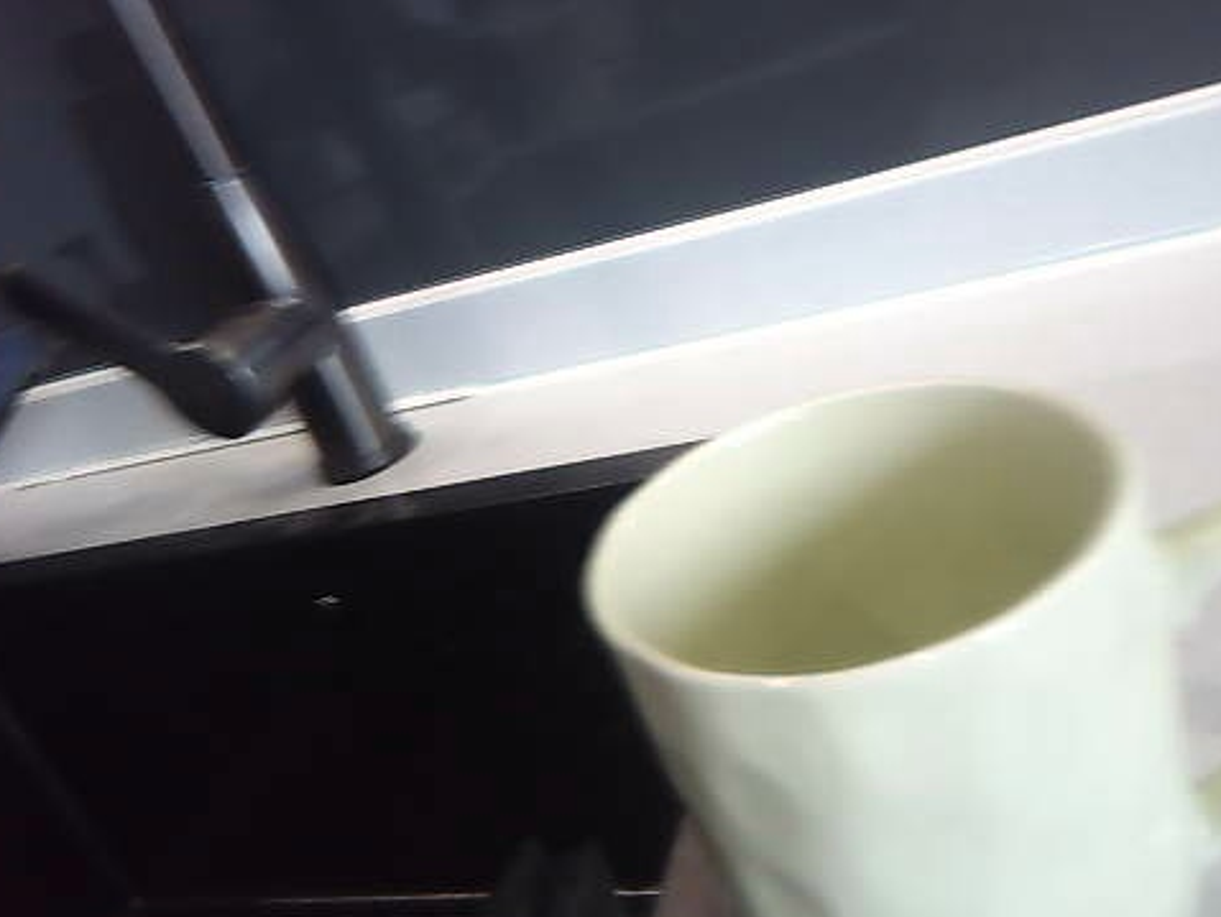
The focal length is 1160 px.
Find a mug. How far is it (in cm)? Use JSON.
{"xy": [890, 614], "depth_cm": 22.5}
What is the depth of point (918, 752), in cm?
15.5
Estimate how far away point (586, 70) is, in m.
0.52
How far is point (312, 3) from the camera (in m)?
0.53
